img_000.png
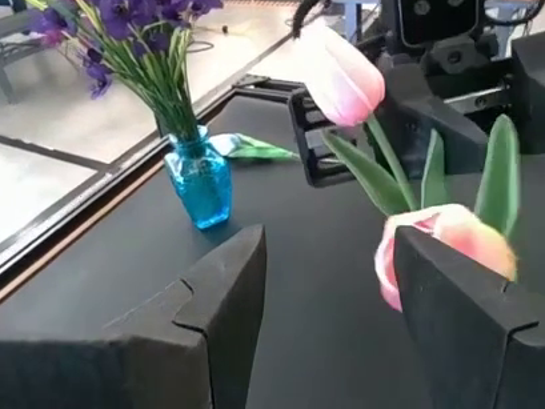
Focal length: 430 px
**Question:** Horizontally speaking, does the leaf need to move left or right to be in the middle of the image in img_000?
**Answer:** Left.

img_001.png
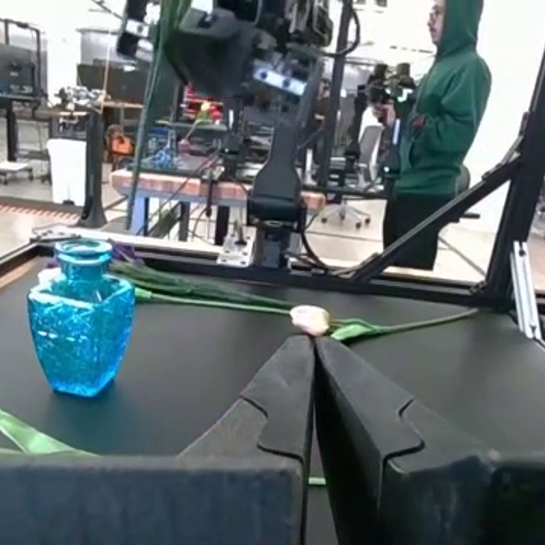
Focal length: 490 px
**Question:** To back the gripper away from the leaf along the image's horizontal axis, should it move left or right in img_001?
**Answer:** Right.

